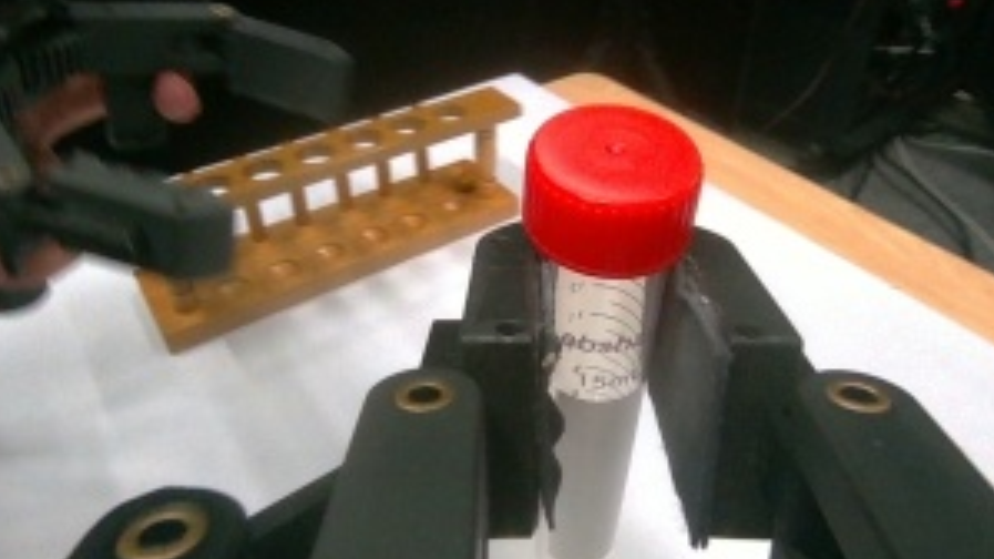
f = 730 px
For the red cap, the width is 2 cm.
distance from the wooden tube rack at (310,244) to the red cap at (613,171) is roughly 40 cm
